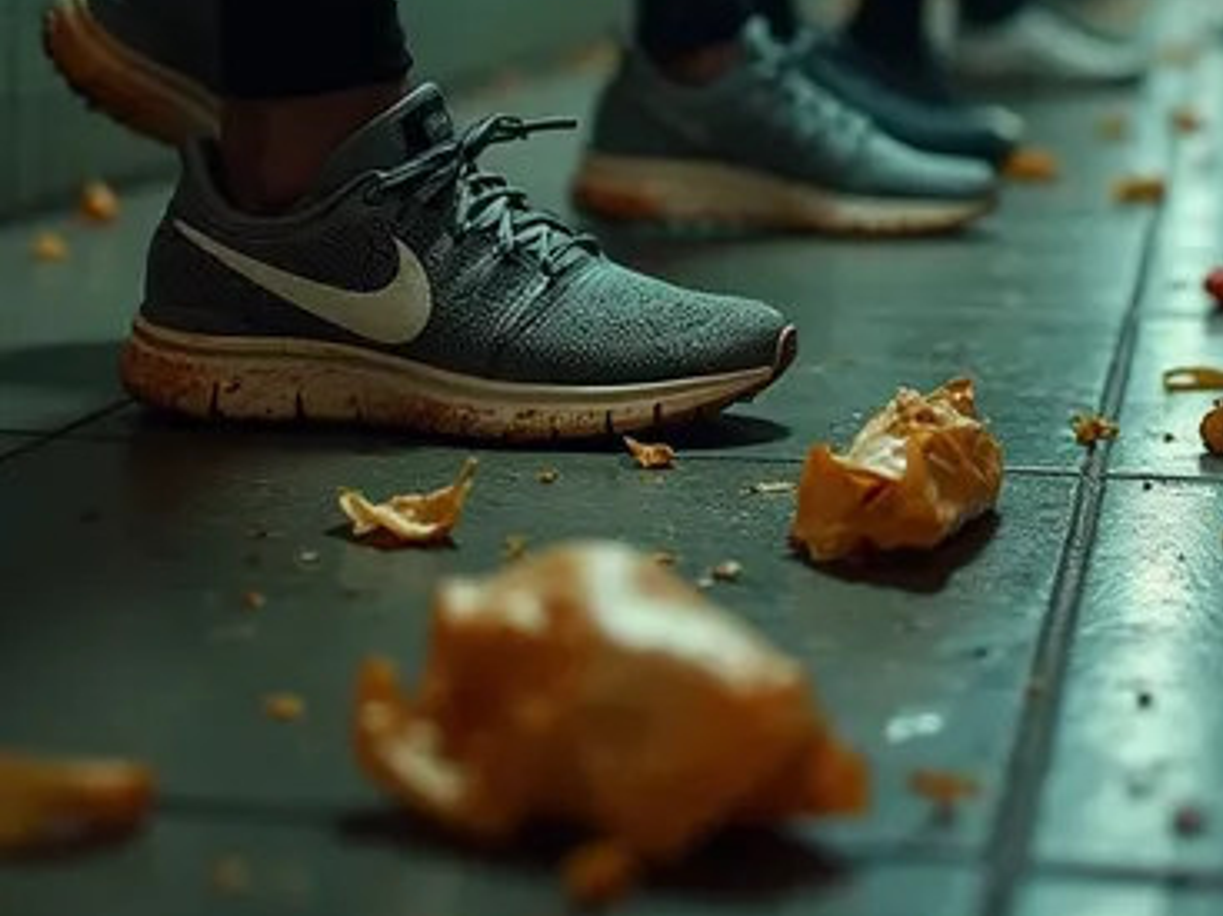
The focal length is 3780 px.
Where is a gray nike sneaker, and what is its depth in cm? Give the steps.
Pixel: (428, 308)
Opposite edges: (148, 274), (794, 348)
Size in the image = sqrt((794 - 148)^2 + (348 - 274)^2) = 650 px
True size: about 28.6 cm
Depth = focal length * true size / size in the image = 3780 * 28.6 / 650 = 166.3 cm
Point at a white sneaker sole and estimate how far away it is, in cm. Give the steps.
Pixel: (401, 388)
Opposite edges: (121, 374), (781, 374)
Size in the image = 781 - 121 = 660 px
True size: about 29.2 cm
Depth = focal length * true size / size in the image = 3780 * 29.2 / 660 = 167.2 cm
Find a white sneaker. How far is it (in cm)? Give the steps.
Pixel: (1044, 54)
Opposite edges: (954, 48), (1144, 61)
Size in the image = sqrt((1144 - 954)^2 + (61 - 48)^2) = 190 px
True size: about 20.3 cm
Depth = focal length * true size / size in the image = 3780 * 20.3 / 190 = 403.9 cm
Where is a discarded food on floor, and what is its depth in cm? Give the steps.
Pixel: (601, 714)
Opposite edges: (361, 687), (861, 761)
Size in the image = sqrt((861 - 361)^2 + (761 - 687)^2) = 505 px
True size: about 16.2 cm
Depth = focal length * true size / size in the image = 3780 * 16.2 / 505 = 121.3 cm
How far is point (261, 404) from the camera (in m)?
1.68
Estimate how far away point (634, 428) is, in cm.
165.7
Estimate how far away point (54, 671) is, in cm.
135.6
